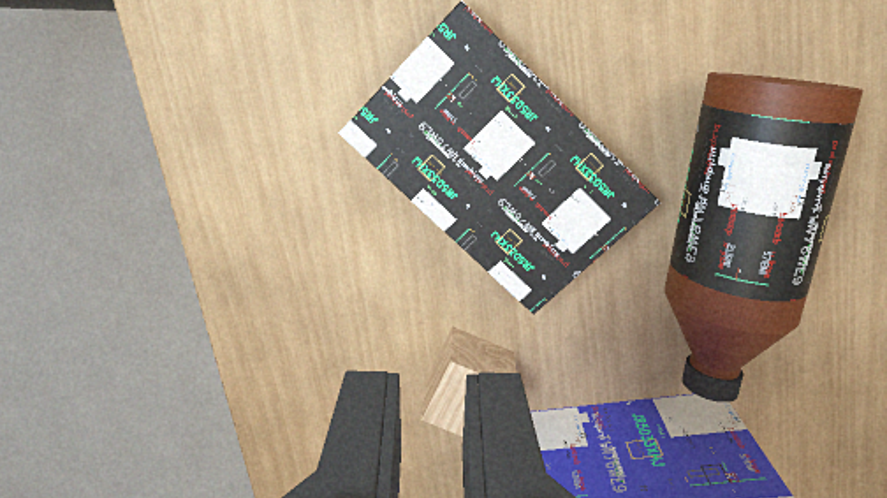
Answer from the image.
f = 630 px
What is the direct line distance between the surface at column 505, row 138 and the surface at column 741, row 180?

about 11.5 cm

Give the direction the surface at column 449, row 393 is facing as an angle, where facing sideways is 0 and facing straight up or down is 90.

about 90 deg

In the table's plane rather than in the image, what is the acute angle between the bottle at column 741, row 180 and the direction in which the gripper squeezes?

about 86 deg

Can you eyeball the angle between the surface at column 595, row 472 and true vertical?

about 0 deg

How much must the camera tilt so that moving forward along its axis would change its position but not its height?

about 69 deg

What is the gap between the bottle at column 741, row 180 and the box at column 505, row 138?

about 1.1 cm

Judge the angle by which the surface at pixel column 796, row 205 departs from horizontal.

about 6 deg

